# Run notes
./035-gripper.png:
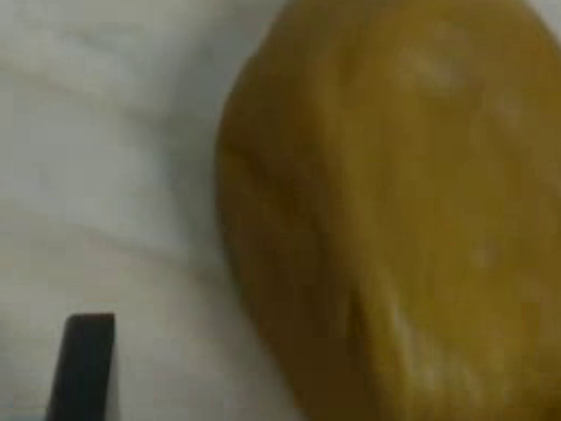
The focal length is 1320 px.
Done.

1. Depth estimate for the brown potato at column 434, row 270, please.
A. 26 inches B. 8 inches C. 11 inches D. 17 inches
B
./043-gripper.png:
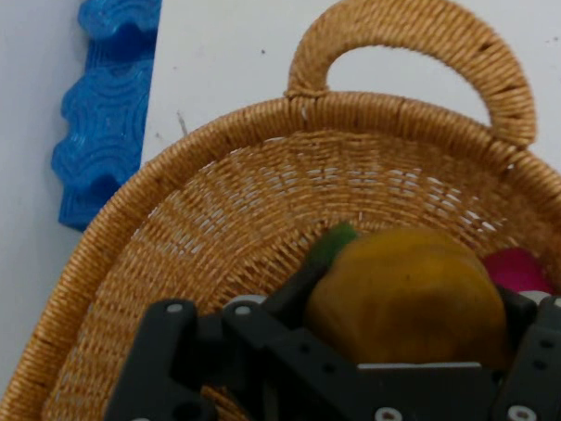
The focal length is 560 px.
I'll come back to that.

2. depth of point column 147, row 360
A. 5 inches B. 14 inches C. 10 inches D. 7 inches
A
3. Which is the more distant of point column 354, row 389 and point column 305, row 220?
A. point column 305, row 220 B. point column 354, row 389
A
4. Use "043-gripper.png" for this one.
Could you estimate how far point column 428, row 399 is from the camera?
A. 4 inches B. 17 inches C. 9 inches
A
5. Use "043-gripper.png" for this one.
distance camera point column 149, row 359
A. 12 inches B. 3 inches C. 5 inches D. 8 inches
C
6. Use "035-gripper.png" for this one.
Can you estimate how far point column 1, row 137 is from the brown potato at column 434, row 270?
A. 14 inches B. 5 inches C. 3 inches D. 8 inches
C
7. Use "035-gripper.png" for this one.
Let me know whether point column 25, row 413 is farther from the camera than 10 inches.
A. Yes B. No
B
